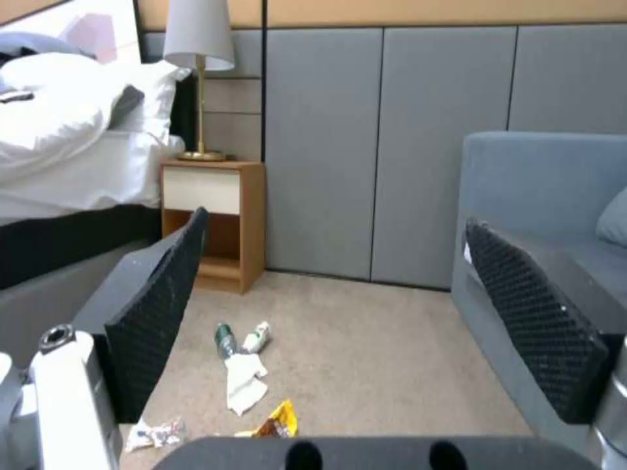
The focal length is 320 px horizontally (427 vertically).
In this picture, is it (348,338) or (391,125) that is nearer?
(348,338)

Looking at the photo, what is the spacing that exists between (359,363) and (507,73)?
1100 mm

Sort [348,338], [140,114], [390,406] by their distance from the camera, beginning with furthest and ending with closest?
1. [140,114]
2. [348,338]
3. [390,406]

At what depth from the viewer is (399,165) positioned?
4.762ft

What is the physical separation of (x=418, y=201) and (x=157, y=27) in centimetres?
139.2

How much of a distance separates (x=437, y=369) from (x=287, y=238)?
88.2 cm

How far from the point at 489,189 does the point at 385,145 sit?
1.526 feet

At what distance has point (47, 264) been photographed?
3.117 feet

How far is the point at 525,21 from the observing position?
1280 millimetres

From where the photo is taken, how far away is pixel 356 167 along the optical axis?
148.8cm

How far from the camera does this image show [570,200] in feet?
3.63

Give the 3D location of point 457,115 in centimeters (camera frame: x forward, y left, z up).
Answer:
(137.4, -62.8, 39.1)

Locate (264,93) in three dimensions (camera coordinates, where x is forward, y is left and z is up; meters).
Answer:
(1.506, 0.229, 0.507)

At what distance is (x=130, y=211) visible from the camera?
50.17 inches

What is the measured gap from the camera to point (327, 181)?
1521 millimetres

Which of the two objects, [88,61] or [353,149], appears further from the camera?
[353,149]

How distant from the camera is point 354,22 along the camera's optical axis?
1.39m

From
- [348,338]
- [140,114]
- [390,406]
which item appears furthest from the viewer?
[140,114]

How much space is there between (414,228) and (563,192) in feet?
1.84

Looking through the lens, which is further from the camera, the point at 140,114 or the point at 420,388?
the point at 140,114

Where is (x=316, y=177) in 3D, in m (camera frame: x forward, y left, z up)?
(1.527, -0.017, 0.208)

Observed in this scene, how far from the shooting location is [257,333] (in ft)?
3.23

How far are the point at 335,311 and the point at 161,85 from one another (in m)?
1.06
